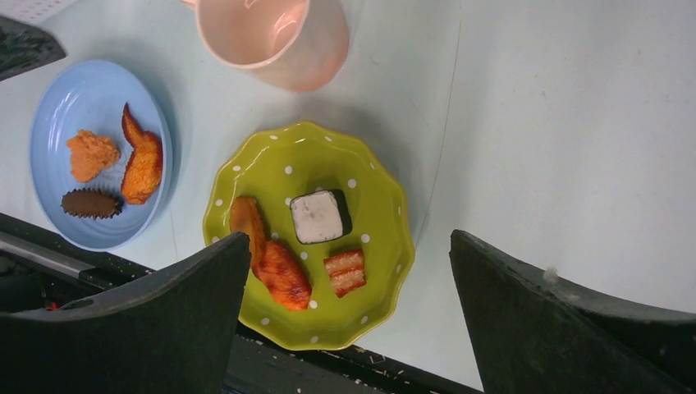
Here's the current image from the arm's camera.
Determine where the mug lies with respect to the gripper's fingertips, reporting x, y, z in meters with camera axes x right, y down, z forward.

-0.061, -0.169, 0.165

